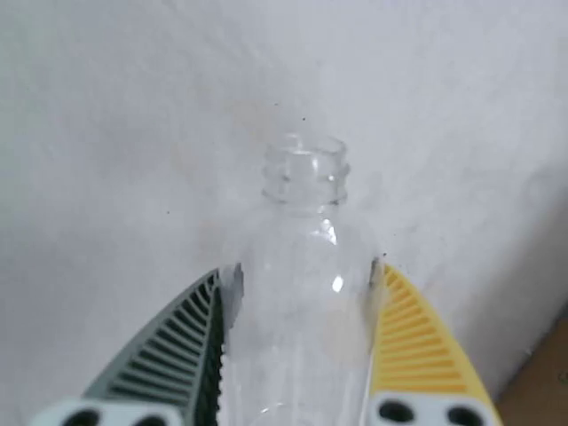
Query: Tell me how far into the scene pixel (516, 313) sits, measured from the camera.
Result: Approximately 17.6 centimeters
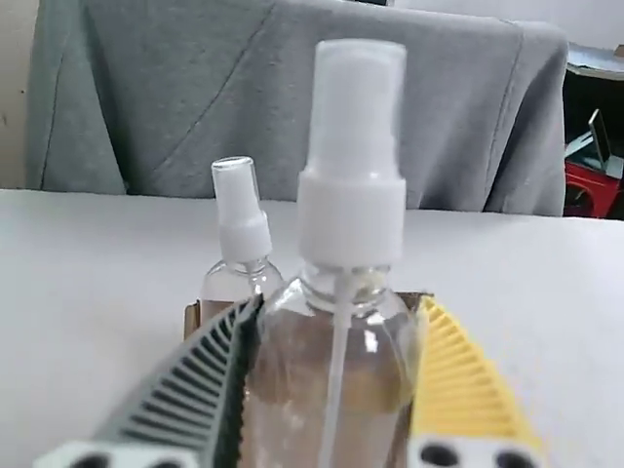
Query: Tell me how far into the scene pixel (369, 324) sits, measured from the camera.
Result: Approximately 10.3 centimeters
